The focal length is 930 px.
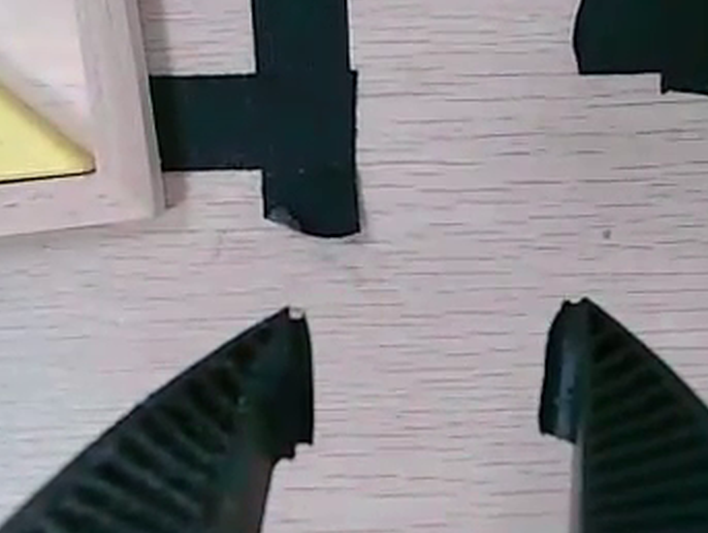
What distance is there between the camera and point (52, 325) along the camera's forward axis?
193mm

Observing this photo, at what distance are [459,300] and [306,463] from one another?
1.83 inches

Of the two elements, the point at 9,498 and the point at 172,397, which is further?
the point at 9,498

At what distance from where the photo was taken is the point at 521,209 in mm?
185

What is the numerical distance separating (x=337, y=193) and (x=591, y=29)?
0.06 metres

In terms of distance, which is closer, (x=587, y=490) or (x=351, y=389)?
(x=587, y=490)

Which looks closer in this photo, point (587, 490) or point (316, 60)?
point (587, 490)

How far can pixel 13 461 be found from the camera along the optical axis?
0.20 meters

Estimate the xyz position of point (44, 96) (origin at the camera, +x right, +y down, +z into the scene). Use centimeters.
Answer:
(-6.0, -3.3, 18.3)

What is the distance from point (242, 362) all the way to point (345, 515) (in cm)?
8.7

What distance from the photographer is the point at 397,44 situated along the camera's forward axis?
0.18 m

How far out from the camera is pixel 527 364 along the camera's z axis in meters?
0.19

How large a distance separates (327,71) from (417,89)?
1.8 cm

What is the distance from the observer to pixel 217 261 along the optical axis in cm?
18.9

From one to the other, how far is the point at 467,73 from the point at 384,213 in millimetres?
32

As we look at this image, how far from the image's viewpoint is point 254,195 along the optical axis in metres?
0.19

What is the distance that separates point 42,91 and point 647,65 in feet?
0.39

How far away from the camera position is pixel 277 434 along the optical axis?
12.4 centimetres

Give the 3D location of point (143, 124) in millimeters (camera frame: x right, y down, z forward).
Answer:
(-40, -27, 179)

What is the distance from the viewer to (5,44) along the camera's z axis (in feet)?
0.59

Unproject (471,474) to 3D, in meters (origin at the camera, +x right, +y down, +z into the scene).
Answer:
(0.024, 0.043, 0.195)
